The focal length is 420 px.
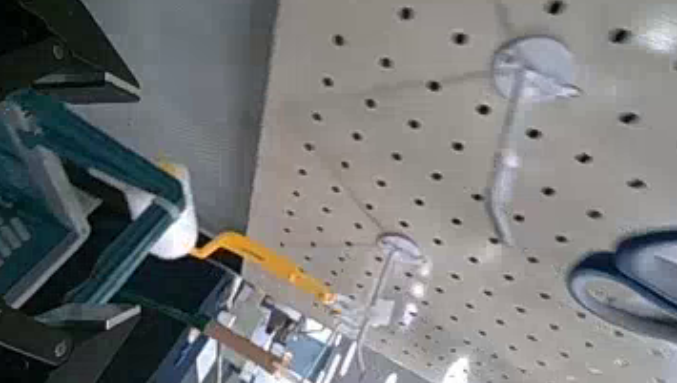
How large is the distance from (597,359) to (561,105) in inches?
9.41

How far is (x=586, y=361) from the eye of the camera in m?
0.342

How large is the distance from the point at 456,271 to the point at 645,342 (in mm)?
136

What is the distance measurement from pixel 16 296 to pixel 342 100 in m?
0.288

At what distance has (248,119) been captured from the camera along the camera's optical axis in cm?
34.8

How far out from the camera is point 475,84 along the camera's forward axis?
0.217 metres

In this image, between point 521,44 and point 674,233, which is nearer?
point 674,233

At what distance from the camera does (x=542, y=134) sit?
22.1cm

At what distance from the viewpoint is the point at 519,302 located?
32.3 centimetres

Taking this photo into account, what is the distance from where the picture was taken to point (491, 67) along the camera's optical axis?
208 mm

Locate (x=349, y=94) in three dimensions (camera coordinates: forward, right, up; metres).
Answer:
(0.253, 0.006, 0.059)

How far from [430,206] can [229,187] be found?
0.750ft

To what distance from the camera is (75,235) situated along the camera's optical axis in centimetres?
34.0

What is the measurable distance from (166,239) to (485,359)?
1.049 ft

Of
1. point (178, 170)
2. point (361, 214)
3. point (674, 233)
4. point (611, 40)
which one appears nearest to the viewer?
point (674, 233)

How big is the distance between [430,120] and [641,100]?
0.098 metres

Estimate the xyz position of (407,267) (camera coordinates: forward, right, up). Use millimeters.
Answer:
(352, 58, -65)

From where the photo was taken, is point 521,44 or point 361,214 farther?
point 361,214

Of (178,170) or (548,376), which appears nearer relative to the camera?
(178,170)

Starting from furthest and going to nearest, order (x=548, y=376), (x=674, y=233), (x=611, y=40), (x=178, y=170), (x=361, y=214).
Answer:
(x=548, y=376), (x=361, y=214), (x=178, y=170), (x=611, y=40), (x=674, y=233)

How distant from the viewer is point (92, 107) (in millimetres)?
438

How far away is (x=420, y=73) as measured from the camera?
0.225 metres

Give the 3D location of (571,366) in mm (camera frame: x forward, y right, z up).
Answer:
(357, 200, -152)
